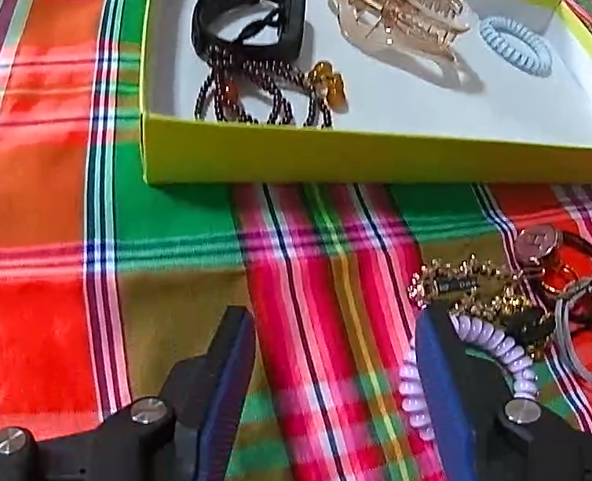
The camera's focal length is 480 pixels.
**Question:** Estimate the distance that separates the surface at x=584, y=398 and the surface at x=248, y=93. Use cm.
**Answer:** Straight line: 19.0 centimetres.

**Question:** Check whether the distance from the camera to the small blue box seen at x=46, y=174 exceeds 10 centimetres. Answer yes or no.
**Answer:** I can't see the small blue box here.

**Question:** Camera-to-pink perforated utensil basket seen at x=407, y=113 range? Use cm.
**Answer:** I can't see the pink perforated utensil basket here.

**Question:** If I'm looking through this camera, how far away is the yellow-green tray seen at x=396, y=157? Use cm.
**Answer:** It's about 17.7 centimetres away.

